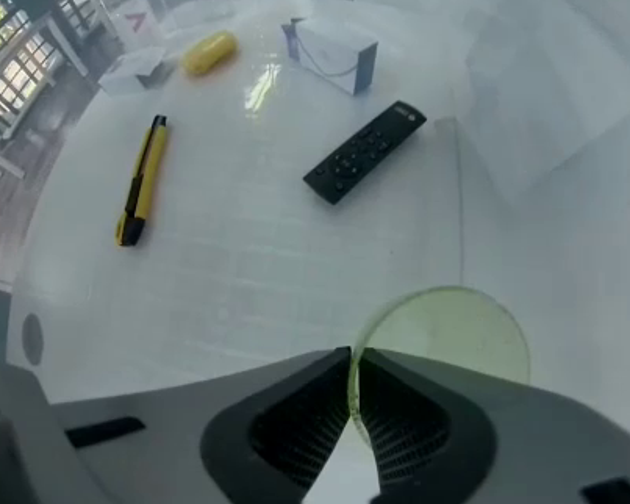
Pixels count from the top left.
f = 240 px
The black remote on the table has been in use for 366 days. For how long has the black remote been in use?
366 days

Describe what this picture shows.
A gripper holds a pale green, see-through round item over a white table with a black remote, a yellow and black cutter, a yellow object and small boxes on it.

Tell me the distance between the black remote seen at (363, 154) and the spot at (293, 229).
99 mm.

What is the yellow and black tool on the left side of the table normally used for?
Cutting things

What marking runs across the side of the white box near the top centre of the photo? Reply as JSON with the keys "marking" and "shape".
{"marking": "line", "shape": "curved"}

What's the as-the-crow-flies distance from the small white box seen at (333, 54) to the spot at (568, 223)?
346 mm.

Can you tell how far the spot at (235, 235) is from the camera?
218 mm.

